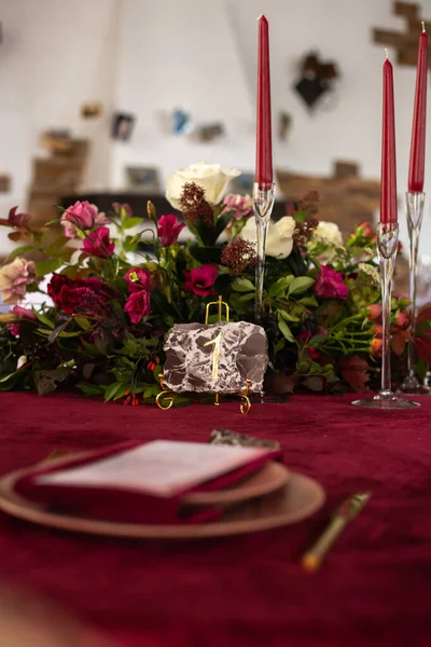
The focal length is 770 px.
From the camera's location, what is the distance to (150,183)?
420 cm

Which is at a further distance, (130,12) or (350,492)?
(130,12)

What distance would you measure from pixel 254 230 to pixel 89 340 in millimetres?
265

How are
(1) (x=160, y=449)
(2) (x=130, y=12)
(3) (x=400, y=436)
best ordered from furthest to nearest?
1. (2) (x=130, y=12)
2. (3) (x=400, y=436)
3. (1) (x=160, y=449)

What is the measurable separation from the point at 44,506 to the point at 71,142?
399 cm

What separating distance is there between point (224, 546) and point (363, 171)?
459cm

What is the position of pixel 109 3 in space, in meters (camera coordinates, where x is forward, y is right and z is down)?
(4.21, -0.58, -1.75)

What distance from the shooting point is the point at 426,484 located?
0.53 m

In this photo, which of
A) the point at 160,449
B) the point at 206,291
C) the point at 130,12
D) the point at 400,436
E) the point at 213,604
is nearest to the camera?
the point at 213,604

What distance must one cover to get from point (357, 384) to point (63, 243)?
0.45m

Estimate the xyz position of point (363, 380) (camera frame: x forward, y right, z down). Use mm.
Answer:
(1093, 210, 80)

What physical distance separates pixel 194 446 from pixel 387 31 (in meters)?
4.79

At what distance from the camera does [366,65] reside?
184 inches

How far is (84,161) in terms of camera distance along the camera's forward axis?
423cm

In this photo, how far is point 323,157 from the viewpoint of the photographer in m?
4.64

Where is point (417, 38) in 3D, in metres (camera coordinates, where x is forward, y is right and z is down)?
(5.00, 1.31, -1.85)

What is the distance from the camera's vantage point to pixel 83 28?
4180 mm

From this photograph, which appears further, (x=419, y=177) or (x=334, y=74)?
(x=334, y=74)

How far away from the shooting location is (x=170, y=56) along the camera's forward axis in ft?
14.1

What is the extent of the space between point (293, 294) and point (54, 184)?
334cm

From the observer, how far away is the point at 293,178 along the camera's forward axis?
14.9 feet

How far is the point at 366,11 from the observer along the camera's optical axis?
4695 mm

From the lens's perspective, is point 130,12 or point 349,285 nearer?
point 349,285
